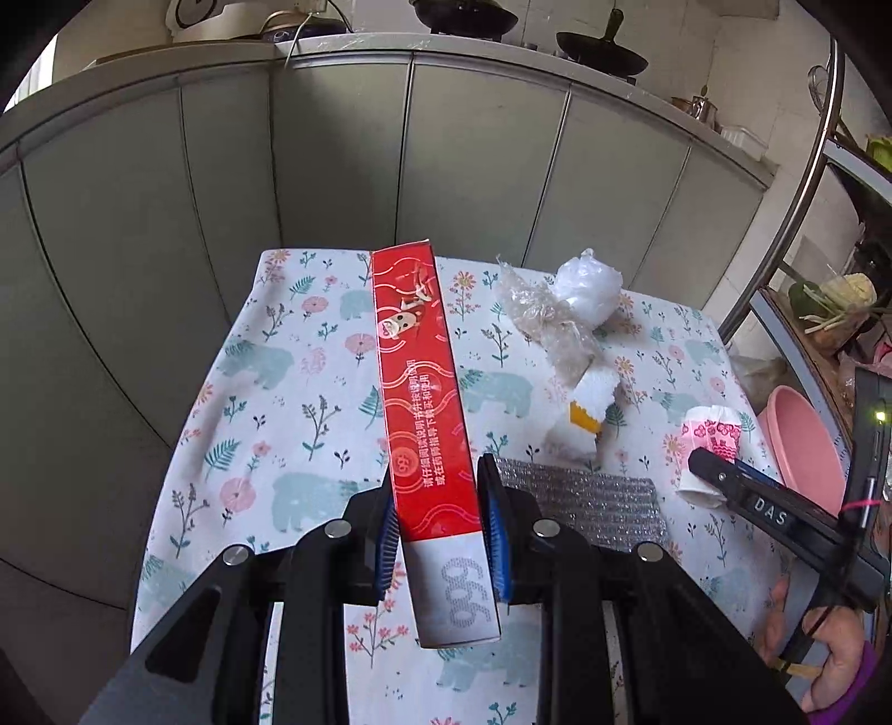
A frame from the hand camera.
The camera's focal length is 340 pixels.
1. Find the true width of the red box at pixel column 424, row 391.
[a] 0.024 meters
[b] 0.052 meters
[a]
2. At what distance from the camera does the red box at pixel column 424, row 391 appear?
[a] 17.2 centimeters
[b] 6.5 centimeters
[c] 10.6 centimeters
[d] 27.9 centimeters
[c]
